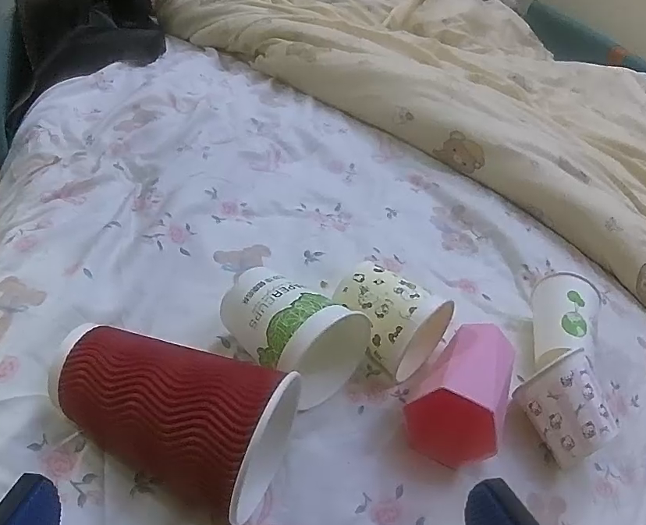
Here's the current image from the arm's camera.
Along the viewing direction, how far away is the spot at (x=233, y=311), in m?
0.310 m.
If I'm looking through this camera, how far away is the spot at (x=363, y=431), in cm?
30.4 cm.
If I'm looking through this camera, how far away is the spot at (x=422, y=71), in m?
0.660 m.
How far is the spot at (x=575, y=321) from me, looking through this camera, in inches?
14.3 in.
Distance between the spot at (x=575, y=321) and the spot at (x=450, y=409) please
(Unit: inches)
6.5 in.
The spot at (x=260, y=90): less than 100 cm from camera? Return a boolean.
True
